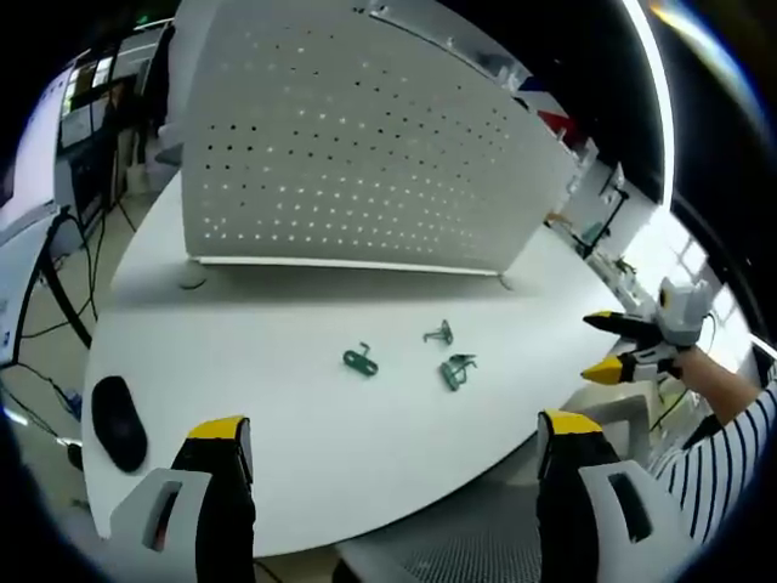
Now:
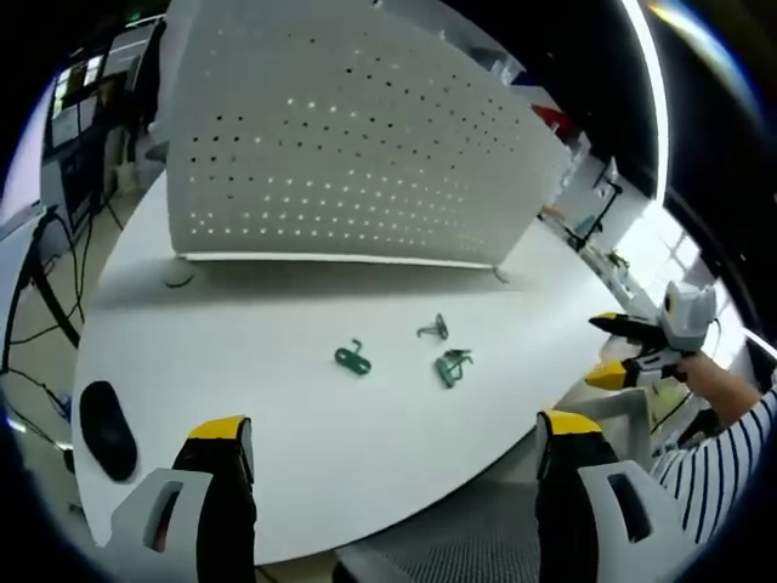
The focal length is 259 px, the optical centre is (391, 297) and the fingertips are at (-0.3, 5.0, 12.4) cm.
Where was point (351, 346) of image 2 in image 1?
[359, 349]
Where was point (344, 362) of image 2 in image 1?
[352, 364]
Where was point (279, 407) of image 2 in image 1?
[287, 406]
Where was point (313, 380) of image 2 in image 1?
[321, 381]
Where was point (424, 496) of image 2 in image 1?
[426, 494]
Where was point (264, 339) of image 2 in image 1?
[274, 341]
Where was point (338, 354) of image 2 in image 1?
[346, 356]
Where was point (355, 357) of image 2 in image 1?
[362, 359]
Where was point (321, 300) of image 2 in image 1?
[330, 305]
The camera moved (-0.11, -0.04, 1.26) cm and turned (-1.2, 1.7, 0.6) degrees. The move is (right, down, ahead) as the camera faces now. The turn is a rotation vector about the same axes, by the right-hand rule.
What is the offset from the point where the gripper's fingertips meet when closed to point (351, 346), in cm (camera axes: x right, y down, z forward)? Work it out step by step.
Same point in image 1: (359, 349)
Lens distortion: small
Without the rotation = (359, 349) rotated by (1.2, -1.7, -0.6) degrees = (352, 344)
Shift in y = 344 − 346 = -2 px, too small to triangulate
Depth by eye ≈ 31.6 cm
Right of the camera ≈ -5.1 cm
Down from the camera ≈ 6.1 cm
Offset = (right, down, depth) − fingertips = (-5.1, 6.1, 31.6) − (-0.3, 5.0, 12.4) = (-4.8, 1.1, 19.2) cm
If I closed now, would that point be between the fingertips? no
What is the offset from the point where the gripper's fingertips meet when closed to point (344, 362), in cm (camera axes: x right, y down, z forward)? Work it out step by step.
Same point in image 1: (352, 364)
Lens distortion: small
Without the rotation = (352, 364) rotated by (1.2, -1.7, -0.6) degrees = (345, 359)
Shift in y = 359 − 362 = -3 px, too small to triangulate
Depth by eye ≈ 28.8 cm
Right of the camera ≈ -5.5 cm
Down from the camera ≈ 7.5 cm
Offset = (right, down, depth) − fingertips = (-5.5, 7.5, 28.8) − (-0.3, 5.0, 12.4) = (-5.2, 2.5, 16.4) cm
If I closed now, would that point be between the fingertips? no
